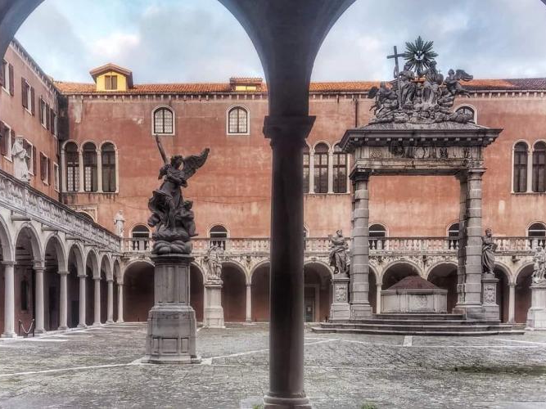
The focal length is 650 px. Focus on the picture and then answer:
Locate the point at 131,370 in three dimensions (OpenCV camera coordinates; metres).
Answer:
(-2.46, 2.90, 11.30)

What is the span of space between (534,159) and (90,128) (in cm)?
2736

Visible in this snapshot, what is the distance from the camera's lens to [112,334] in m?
23.3

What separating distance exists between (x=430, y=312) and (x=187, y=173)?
13992 millimetres

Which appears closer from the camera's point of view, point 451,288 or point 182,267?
point 182,267

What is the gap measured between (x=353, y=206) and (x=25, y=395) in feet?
52.3

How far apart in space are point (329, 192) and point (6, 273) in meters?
21.9

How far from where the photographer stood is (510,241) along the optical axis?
34955 mm

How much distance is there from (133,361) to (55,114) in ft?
95.8

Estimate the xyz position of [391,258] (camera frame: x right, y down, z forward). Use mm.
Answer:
(6441, 2909, 34844)

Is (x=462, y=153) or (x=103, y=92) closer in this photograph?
(x=462, y=153)

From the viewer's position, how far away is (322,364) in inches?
481

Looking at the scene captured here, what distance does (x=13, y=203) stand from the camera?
2129 cm

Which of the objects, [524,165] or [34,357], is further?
[524,165]

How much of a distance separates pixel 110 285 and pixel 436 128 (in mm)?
20519

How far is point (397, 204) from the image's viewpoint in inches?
1550

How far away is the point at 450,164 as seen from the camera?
22.0m

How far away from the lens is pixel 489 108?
39.0 meters

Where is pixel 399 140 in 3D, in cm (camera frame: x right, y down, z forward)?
(427, -217, 2172)

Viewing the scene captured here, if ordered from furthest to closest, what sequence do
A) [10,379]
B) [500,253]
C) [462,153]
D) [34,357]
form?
[500,253] > [462,153] > [34,357] > [10,379]

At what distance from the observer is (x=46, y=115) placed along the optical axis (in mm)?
37068

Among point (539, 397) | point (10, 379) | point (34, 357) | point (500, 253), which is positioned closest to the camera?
point (539, 397)

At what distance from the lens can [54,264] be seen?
31805 mm
